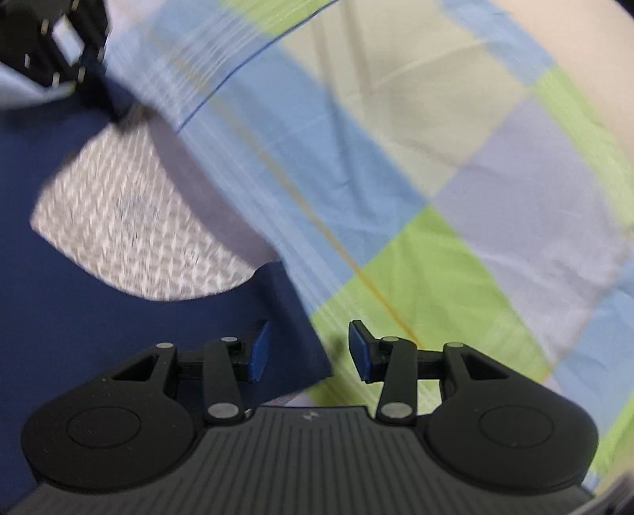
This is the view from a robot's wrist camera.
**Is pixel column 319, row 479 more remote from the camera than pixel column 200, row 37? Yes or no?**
no

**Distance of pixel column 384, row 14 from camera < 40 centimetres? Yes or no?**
yes

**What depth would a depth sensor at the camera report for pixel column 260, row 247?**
approximately 19.7 centimetres

